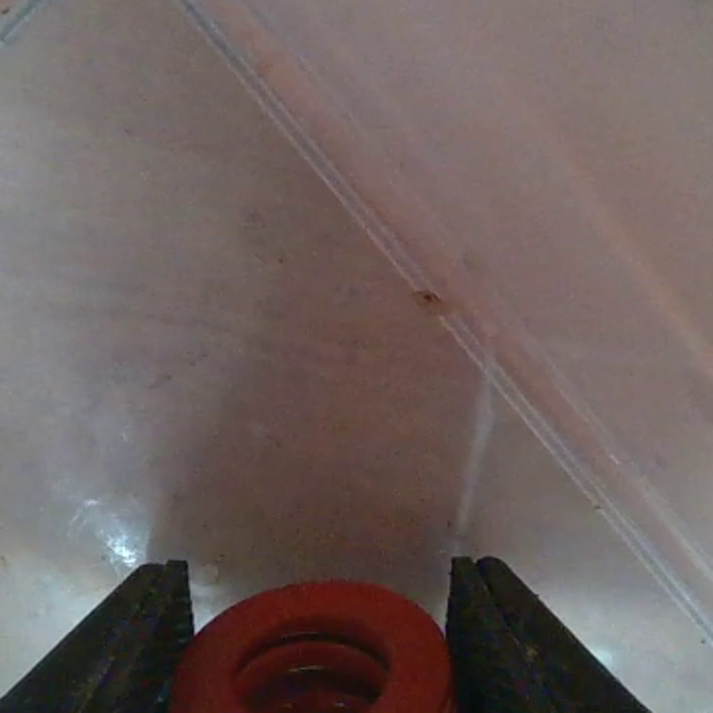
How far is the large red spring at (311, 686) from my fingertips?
12 mm
